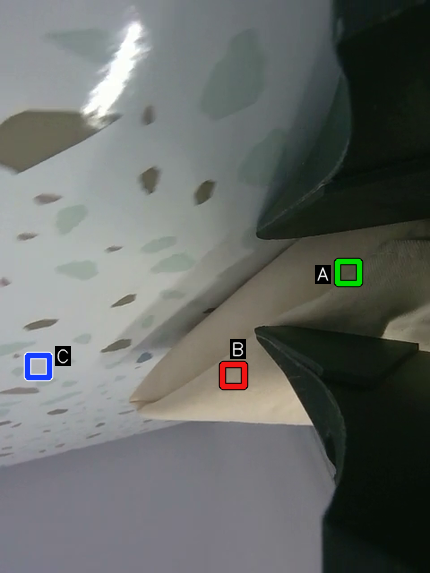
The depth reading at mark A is 14 cm.
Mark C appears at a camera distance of 20 cm.
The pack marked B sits 17 cm from the camera.
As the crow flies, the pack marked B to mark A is 7 cm.
